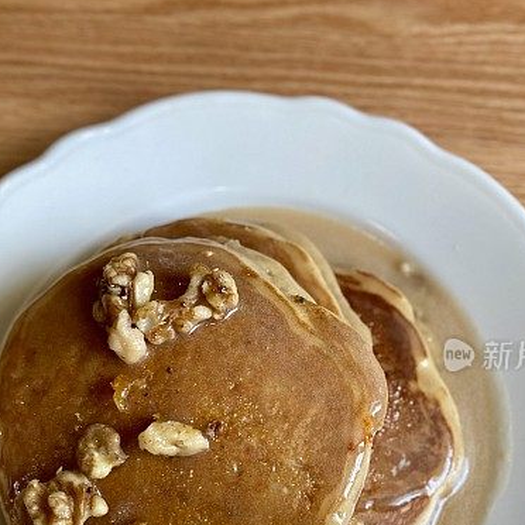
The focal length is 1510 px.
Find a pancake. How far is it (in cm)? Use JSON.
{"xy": [184, 435], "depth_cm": 44.4}
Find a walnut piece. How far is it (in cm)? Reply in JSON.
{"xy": [153, 314], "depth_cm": 45.0}
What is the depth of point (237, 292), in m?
0.458
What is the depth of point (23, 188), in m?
0.513
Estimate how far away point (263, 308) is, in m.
0.458
